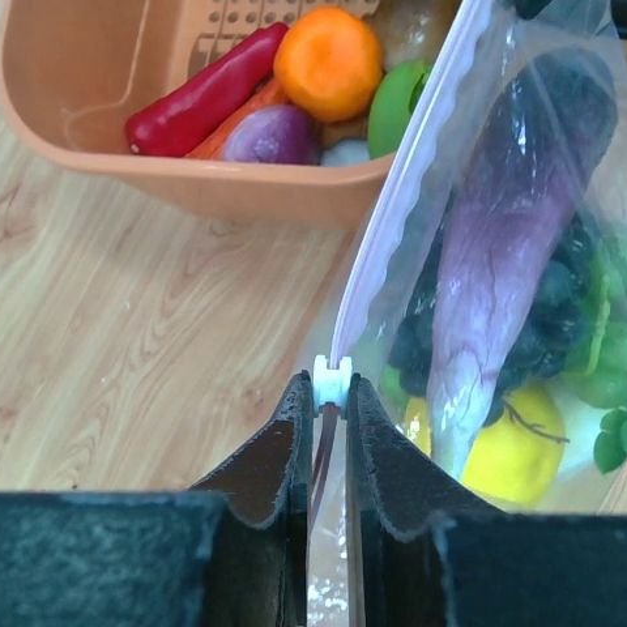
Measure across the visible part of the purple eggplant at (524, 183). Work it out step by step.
Actual size ≈ 12.6 cm
Opposite edges: (427, 400), (584, 50)
Size in the image = sqrt((584 - 427)^2 + (400 - 50)^2) = 384 px
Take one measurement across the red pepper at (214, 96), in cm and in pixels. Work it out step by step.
Actual size ≈ 3.5 cm
Opposite edges: (198, 73), (228, 116)
Size in the image = sqrt((228 - 198)^2 + (116 - 73)^2) = 52 px
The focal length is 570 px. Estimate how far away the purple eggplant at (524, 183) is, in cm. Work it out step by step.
Depth = focal length * actual size / size in the image = 570 * 12.6 / 384 = 18.7 cm
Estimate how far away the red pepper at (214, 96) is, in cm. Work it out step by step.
Depth = focal length * actual size / size in the image = 570 * 3.5 / 52 = 38.4 cm
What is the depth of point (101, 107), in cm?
38.8
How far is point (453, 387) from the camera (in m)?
0.176
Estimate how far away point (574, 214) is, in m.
0.195
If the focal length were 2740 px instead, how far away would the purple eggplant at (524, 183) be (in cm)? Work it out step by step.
Depth = focal length * actual size / size in the image = 2740 * 12.6 / 384 = 89.9 cm
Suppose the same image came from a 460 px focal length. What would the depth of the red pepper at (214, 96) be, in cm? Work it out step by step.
Depth = focal length * actual size / size in the image = 460 * 3.5 / 52 = 31.0 cm
